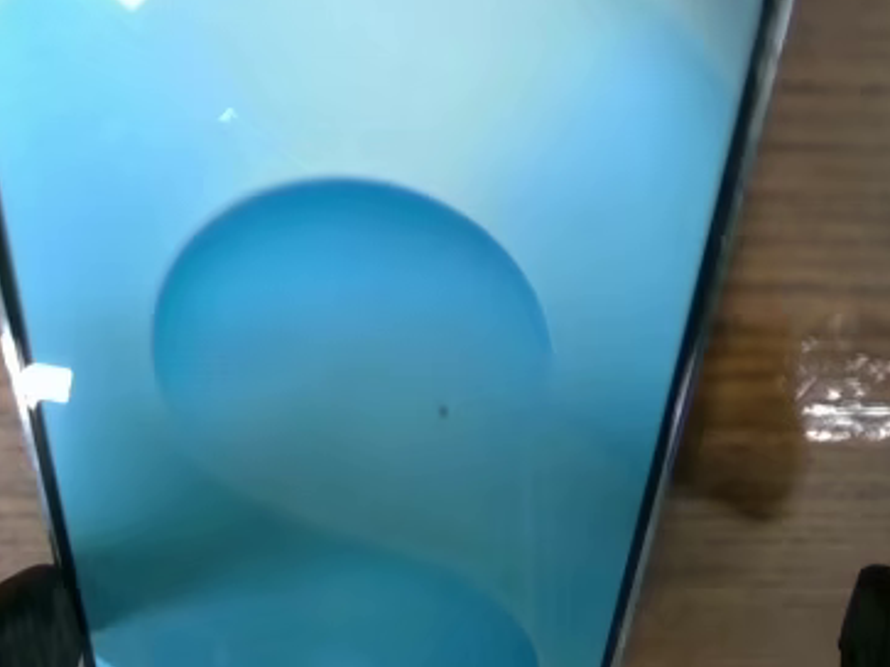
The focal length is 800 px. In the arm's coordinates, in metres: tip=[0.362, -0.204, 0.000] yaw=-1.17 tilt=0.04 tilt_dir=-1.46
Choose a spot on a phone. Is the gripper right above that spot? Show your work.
Phone: pixel (361, 111)
Where the gripper would land: (461, 574)
Error right in the picture ≈ -0.009 m
Error up in the picture ≈ 0.057 m
Picture right, in the arm's axes = (cos(yaw), sin(yaw)) = (cos(-1.17), sin(-1.17)) = (0.390, -0.921)
Picture up, in the arm's axes = (-sin(yaw), cos(yaw)) = (0.921, 0.390)
Move = error right * picture right + error up * picture up = -0.009 * (0.390, -0.921) + 0.057 * (0.921, 0.390) = (0.049, 0.031) m
New position = tip + move = (0.362, -0.204) + (0.049, 0.031) = (0.411, -0.173) m
Distance to move = sqrt(0.049^2 + 0.031^2) = 0.058 m
Lined up (within 0.02 m)? 0.058 >= 0.02, so no
